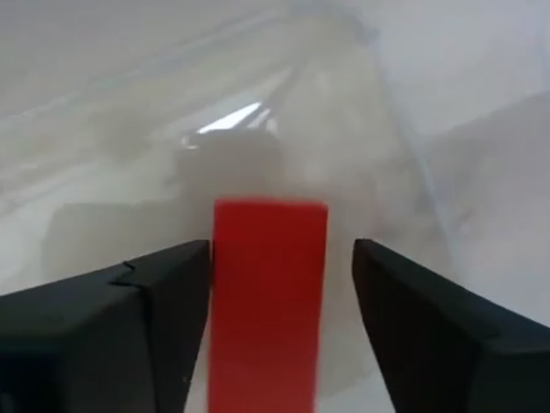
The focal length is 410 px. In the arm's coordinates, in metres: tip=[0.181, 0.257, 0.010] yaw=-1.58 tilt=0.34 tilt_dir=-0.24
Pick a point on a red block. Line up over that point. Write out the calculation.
Red block: pixel (269, 298)
Going straight down, the gripper lands at: (281, 257)
Gap right in the image: about -0.003 m
Gap up in the image: about -0.012 m
Image right, in the arm's axes = (cos(yaw), sin(yaw)) = (cos(-1.58), sin(-1.58)) = (-0.009, -1.000)
Image up, in the arm's axes = (-sin(yaw), cos(yaw)) = (1.000, -0.009)
Move = gap right * image right + gap up * image up = -0.003 * (-0.009, -1.000) + (-0.012) * (1.000, -0.009) = (-0.012, 0.003) m
New position = tip + move = (0.181, 0.257) + (-0.012, 0.003) = (0.169, 0.260) m
Length of the move = sqrt((-0.012)^2 + 0.003^2) = 0.012 m
Already lined up (within 0.02 m)? 0.012 < 0.02, so yes
